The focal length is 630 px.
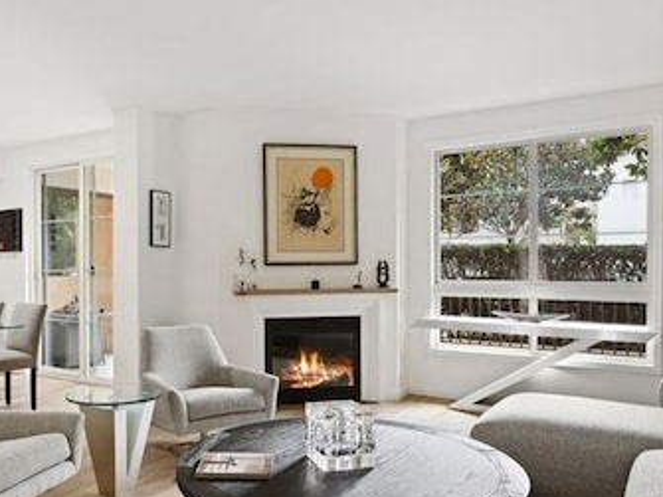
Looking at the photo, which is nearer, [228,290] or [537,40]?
[537,40]

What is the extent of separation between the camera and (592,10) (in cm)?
347

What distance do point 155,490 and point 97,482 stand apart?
1.01 feet

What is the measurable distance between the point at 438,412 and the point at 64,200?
436cm

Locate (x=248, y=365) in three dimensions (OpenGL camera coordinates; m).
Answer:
(-0.71, -0.98, -5.18)

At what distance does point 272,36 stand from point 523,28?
1420mm

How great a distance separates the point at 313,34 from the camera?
3.67 metres

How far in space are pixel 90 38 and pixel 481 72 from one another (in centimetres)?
259

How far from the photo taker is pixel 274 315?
5.27 m

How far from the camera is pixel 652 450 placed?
9.51 feet

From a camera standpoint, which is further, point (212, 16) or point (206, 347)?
point (206, 347)

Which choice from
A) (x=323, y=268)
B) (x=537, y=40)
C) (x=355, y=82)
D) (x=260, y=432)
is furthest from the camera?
(x=323, y=268)

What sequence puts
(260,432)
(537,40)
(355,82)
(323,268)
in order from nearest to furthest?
(260,432) < (537,40) < (355,82) < (323,268)

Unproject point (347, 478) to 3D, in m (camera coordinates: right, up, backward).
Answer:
(0.05, -0.84, -2.28)

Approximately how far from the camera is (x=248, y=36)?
366 centimetres

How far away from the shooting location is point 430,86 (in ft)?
15.7

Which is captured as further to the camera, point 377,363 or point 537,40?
point 377,363

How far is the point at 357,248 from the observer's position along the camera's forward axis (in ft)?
18.2

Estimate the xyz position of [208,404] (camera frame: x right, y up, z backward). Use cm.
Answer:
(-75, -95, -373)

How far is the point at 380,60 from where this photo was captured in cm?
417

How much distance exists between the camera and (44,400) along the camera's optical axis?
5.30 metres

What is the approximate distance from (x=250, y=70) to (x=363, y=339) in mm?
2498

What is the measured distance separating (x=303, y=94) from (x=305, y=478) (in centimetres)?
335
